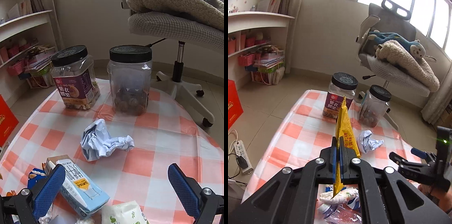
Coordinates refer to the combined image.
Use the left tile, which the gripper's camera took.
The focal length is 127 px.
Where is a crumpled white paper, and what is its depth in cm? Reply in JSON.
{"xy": [103, 140], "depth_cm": 23.0}
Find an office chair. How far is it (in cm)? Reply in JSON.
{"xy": [189, 37], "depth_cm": 22.9}
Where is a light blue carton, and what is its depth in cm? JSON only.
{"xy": [80, 189], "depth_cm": 17.2}
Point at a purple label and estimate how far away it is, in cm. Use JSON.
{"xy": [76, 82], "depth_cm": 27.6}
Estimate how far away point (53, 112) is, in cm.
36.7
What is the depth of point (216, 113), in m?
0.664
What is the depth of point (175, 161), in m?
0.234
